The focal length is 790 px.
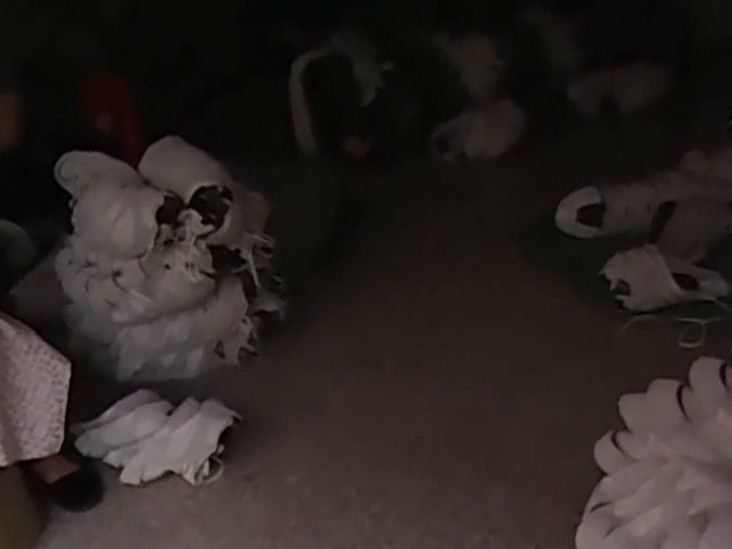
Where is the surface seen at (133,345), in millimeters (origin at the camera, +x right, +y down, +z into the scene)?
(-518, 159, 1756)

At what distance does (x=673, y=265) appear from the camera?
1.702 meters

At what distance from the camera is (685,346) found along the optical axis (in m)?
1.506

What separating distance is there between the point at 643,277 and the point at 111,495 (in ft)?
3.755

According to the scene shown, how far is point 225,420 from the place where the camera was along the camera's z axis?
4.856 ft

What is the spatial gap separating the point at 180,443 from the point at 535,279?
0.801 metres

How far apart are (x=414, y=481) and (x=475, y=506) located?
11.4cm

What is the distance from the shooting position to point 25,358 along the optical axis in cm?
131.3

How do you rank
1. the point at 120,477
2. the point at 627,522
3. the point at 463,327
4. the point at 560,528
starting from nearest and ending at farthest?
the point at 627,522
the point at 560,528
the point at 120,477
the point at 463,327

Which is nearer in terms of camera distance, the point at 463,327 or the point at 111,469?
the point at 111,469

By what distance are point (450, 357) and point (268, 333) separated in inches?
17.23

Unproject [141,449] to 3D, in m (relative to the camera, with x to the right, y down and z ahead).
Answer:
(-0.418, 0.326, 1.464)

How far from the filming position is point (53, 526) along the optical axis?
1.400m

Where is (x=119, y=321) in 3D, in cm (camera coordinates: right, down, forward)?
(-54.0, 10.4, 172.6)

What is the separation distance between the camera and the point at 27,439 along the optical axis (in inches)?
51.72

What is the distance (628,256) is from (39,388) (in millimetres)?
1183

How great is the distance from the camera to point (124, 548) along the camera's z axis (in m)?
1.330

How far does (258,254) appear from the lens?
187.0 centimetres

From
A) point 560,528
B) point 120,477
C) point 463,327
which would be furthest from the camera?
point 463,327

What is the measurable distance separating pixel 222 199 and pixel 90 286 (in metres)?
0.341

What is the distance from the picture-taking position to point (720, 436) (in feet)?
2.957

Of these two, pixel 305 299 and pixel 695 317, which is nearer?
pixel 695 317
